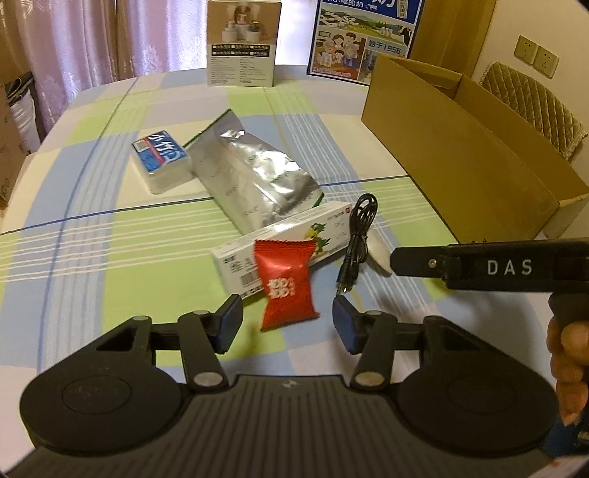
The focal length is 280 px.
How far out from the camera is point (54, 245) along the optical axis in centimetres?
21.5

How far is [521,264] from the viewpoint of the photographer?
0.090 m

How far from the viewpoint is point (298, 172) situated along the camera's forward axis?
0.241 m

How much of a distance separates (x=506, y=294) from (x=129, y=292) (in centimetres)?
39.3

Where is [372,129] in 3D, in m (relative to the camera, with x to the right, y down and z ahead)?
(0.127, -0.178, 0.414)

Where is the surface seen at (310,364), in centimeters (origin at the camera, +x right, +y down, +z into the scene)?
(1.2, 9.4, 19.2)

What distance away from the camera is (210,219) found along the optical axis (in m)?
0.267

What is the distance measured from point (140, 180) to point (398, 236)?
0.996ft

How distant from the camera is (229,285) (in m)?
0.196

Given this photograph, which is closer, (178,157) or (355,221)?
(355,221)

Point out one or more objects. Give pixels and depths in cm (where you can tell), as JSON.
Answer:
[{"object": "padded chair", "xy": [531, 106]}, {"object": "blue milk carton poster", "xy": [363, 36], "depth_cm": 47.1}, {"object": "red snack packet", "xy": [285, 283], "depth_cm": 19.3}, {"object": "white product box", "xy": [241, 43], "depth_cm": 40.5}, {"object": "green bird", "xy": [317, 230], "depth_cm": 22.6}, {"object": "black cable", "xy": [359, 235]}]

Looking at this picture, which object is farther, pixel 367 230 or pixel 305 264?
pixel 367 230

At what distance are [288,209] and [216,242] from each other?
0.244 feet

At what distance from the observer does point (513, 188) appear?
199 mm

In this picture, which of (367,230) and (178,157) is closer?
(367,230)

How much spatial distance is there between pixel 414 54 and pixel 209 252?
0.831m

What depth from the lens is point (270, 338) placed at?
0.201 metres

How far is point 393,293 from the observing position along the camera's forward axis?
0.239 m
